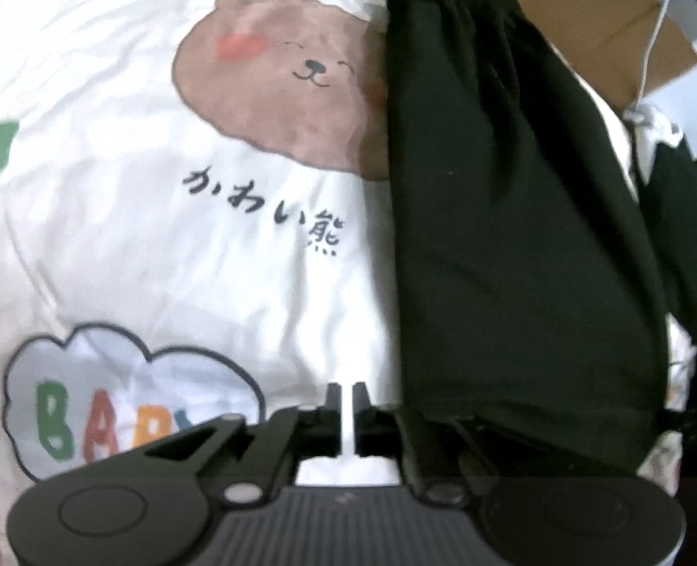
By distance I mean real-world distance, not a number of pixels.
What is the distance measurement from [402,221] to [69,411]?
22.5 centimetres

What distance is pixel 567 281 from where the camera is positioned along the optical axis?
0.244 metres

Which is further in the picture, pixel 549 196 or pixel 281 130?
pixel 549 196

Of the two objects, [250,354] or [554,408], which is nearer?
[250,354]

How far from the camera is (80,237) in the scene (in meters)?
0.153

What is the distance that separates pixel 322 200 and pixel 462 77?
17.0 cm

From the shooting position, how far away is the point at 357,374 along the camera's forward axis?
0.630 ft

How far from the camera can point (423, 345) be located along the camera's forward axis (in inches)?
7.49

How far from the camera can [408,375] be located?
0.609 ft

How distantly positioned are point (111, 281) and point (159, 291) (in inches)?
1.17

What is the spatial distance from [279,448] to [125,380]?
0.124m

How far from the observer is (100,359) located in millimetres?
146

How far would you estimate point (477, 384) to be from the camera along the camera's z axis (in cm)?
18.9

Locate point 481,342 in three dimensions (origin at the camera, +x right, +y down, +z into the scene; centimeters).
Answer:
(8.1, 3.5, 19.7)

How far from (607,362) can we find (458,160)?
22.1 cm

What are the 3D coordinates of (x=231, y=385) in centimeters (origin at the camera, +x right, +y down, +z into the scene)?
(-6.2, 5.3, 16.9)

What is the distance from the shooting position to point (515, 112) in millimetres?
255

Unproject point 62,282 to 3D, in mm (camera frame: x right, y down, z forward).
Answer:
(-161, -4, 145)

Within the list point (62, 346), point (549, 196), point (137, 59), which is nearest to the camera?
point (62, 346)

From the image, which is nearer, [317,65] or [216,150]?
[216,150]

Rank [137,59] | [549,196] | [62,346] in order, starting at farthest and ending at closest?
[549,196], [137,59], [62,346]

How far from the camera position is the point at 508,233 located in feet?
0.751

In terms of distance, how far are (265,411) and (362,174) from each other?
15.6cm
